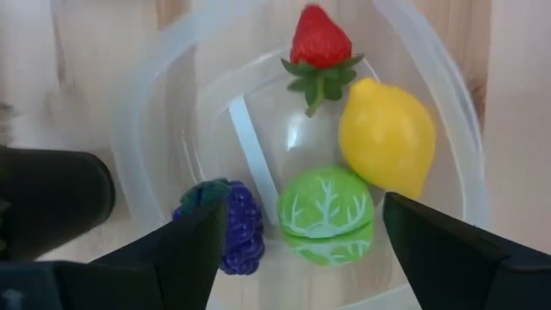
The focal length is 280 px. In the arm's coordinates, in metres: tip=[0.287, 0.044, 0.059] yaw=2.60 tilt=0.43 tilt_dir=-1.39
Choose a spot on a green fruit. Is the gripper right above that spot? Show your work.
Green fruit: pixel (325, 201)
Going straight down, the gripper lands at: (312, 198)
Offset right in the image ≈ 0.006 m
Offset up in the image ≈ -0.001 m
Image right, in the arm's axes = (cos(yaw), sin(yaw)) = (cos(2.60), sin(2.60)) = (-0.857, 0.516)
Image up, in the arm's axes = (-sin(yaw), cos(yaw)) = (-0.516, -0.857)
Move = offset right × image right + offset up × image up = 0.006 × (-0.857, 0.516) + (-0.001) × (-0.516, -0.857) = (-0.005, 0.004) m
Goal = tip + move = (0.287, 0.044) + (-0.005, 0.004) = (0.282, 0.048) m
Distance to move = √((-0.005)² + 0.004²) = 0.006 m
Lined up (within 0.02 m)? 0.006 < 0.02, so yes
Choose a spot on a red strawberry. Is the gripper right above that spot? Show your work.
Red strawberry: pixel (322, 44)
Going straight down, the gripper lands at: (312, 198)
Offset right in the image ≈ 0.003 m
Offset up in the image ≈ 0.072 m
Image right, in the arm's axes = (cos(yaw), sin(yaw)) = (cos(2.60), sin(2.60)) = (-0.857, 0.516)
Image up, in the arm's axes = (-sin(yaw), cos(yaw)) = (-0.516, -0.857)
Move = offset right × image right + offset up × image up = 0.003 × (-0.857, 0.516) + 0.072 × (-0.516, -0.857) = (-0.040, -0.060) m
Goal = tip + move = (0.287, 0.044) + (-0.040, -0.060) = (0.247, -0.016) m
Distance to move = √((-0.040)² + (-0.060)²) = 0.072 m
Lined up (within 0.02 m)? 0.072 ≥ 0.02, so no
